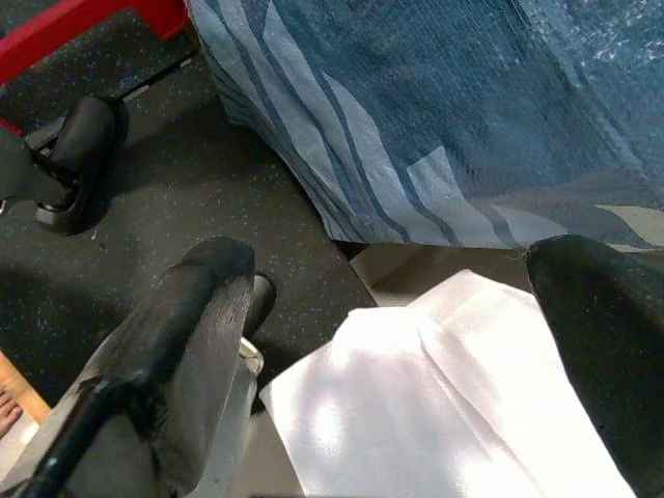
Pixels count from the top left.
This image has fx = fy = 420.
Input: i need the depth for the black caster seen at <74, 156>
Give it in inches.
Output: It's about 22.0 in away.
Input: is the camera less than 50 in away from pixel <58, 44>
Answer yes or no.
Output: yes
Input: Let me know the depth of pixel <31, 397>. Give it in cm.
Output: Roughly 63.5 cm from the viewpoint.
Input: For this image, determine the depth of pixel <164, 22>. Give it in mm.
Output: 583 mm from the camera.
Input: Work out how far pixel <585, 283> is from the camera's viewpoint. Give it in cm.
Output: Close to 7.6 cm.
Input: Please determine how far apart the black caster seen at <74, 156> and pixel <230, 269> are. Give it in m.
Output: Best guess: 0.592 m.
